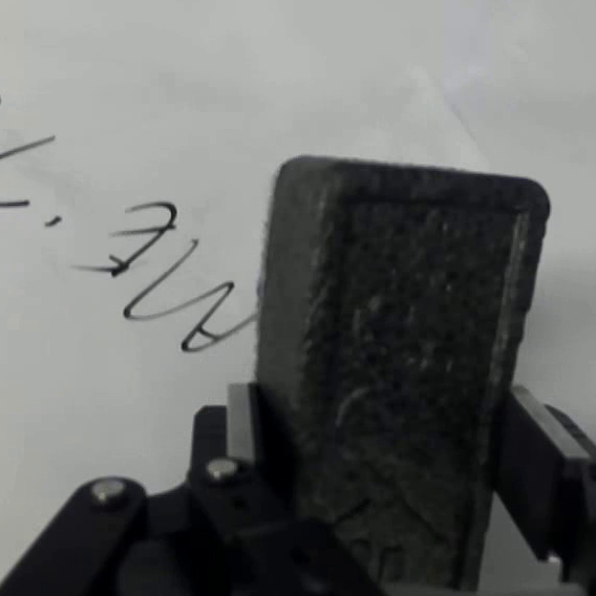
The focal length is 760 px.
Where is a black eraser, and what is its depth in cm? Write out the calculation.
Pixel: (403, 242)
Edges: (257, 347), (507, 389)
Apparent size = sqrt((507 - 257)^2 + (389 - 347)^2) = 254 px
True size: about 5.1 cm
Depth = focal length * true size / apparent size = 760 * 5.1 / 254 = 15.3 cm
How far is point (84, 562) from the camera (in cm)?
10.0
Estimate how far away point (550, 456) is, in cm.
13.7
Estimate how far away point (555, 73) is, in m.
0.32
